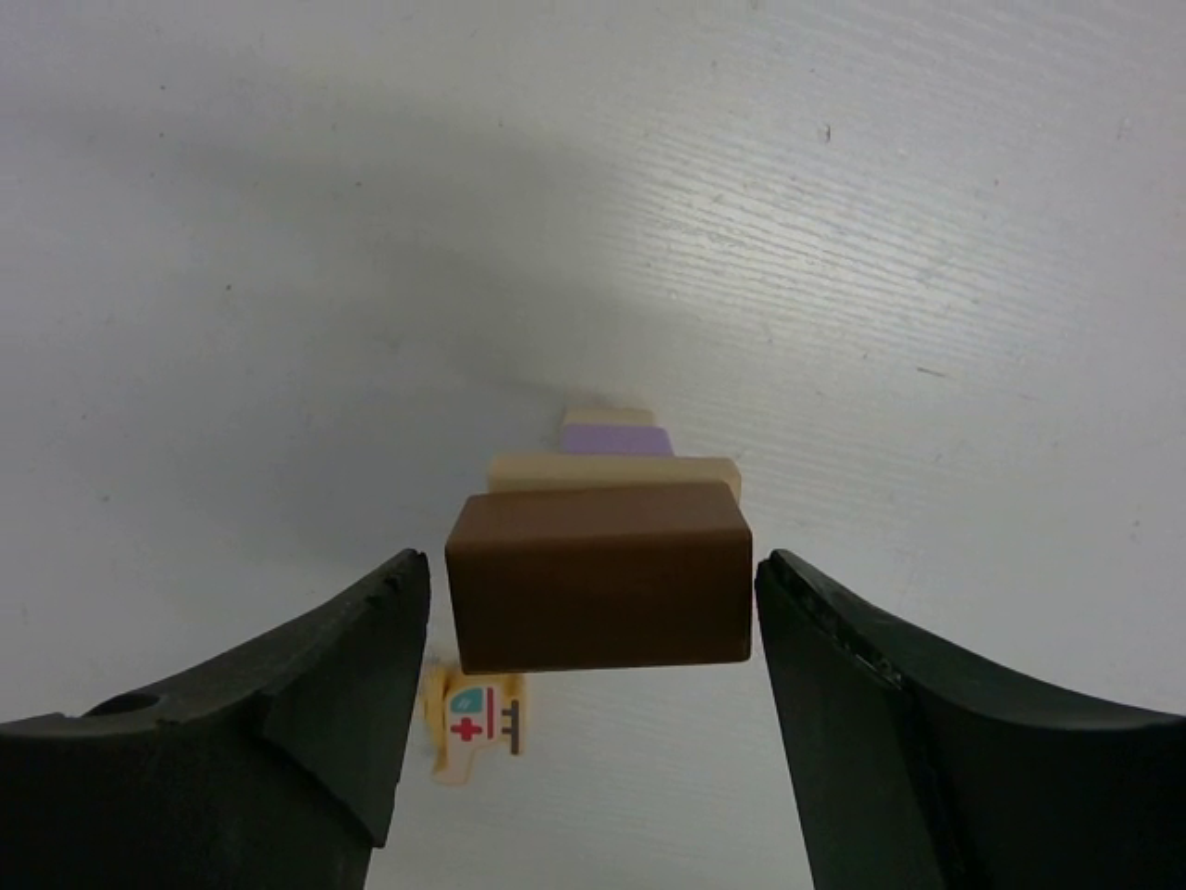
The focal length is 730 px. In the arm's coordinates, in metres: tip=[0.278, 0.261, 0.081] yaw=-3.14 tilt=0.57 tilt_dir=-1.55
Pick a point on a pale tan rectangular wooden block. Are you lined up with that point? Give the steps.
Pale tan rectangular wooden block: pixel (512, 471)
Going straight down, the gripper lands at: (592, 564)
Offset right in the image ~ -0.019 m
Offset up in the image ~ 0.013 m
Image right, in the arm's axes = (cos(yaw), sin(yaw)) = (cos(-3.14), sin(-3.14)) = (-1.000, -0.002)
Image up, in the arm's axes = (-sin(yaw), cos(yaw)) = (0.002, -1.000)
Move = offset right * image right + offset up * image up = -0.019 * (-1.000, -0.002) + 0.013 * (0.002, -1.000) = (0.019, -0.013) m
Target = tip + move = (0.278, 0.261) + (0.019, -0.013) = (0.297, 0.248) m
Distance to move = sqrt(0.019**2 + (-0.013)**2) = 0.023 m
Lined up (within 0.02 m)? 0.023 >= 0.02, so no
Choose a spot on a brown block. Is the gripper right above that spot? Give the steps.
Brown block: pixel (582, 579)
Going straight down, the gripper lands at: (592, 564)
Offset right in the image ~ -0.002 m
Offset up in the image ~ 0.000 m
Image right, in the arm's axes = (cos(yaw), sin(yaw)) = (cos(-3.14), sin(-3.14)) = (-1.000, -0.002)
Image up, in the arm's axes = (-sin(yaw), cos(yaw)) = (0.002, -1.000)
Move = offset right * image right + offset up * image up = -0.002 * (-1.000, -0.002) + 0.000 * (0.002, -1.000) = (0.002, 0.000) m
Target = tip + move = (0.278, 0.261) + (0.002, 0.000) = (0.280, 0.261) m
Distance to move = sqrt(0.002**2 + 0.000**2) = 0.002 m
Lined up (within 0.02 m)? 0.002 < 0.02, so yes
